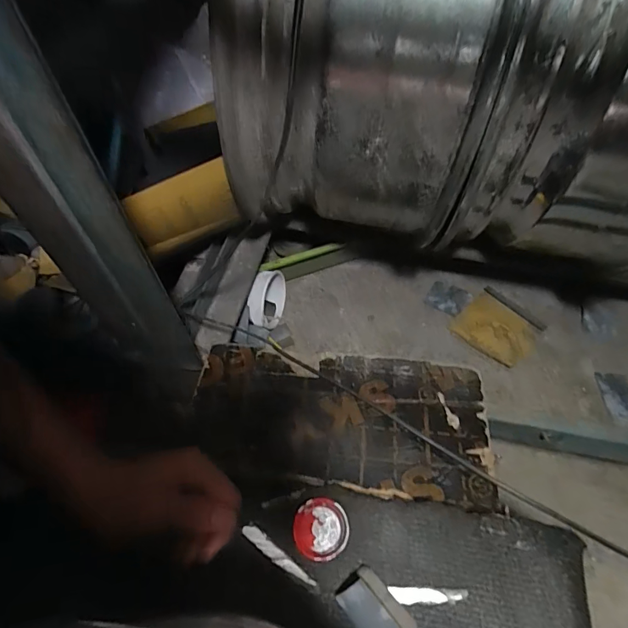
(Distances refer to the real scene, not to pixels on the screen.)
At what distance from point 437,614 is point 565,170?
0.388m

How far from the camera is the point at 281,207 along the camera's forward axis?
0.544 meters

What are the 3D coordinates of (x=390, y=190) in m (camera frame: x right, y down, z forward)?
(0.080, -0.128, 0.435)

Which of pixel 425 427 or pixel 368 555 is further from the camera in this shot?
pixel 425 427

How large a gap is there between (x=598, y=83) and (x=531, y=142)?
5.8 cm

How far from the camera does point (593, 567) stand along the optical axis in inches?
20.17

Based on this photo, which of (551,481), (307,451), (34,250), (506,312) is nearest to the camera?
(307,451)

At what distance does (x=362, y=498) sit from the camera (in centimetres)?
36.9

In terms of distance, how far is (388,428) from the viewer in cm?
42.3

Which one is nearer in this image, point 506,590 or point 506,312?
point 506,590

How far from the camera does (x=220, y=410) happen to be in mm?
431

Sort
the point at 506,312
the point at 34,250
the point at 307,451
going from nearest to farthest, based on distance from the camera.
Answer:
1. the point at 307,451
2. the point at 34,250
3. the point at 506,312

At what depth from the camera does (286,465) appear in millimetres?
397

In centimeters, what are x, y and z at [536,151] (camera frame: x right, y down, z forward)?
(19.5, -14.3, 36.8)

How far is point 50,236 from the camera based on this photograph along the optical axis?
1.083ft

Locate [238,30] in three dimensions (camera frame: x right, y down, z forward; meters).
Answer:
(-0.064, -0.242, 0.357)

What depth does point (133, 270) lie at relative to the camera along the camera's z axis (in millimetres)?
339

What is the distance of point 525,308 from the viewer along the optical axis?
0.705m

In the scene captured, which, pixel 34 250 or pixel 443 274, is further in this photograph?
pixel 443 274

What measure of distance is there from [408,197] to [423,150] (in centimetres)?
6.8

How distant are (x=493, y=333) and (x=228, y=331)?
0.426m

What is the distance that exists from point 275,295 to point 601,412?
0.521 metres

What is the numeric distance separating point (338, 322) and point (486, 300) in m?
0.257
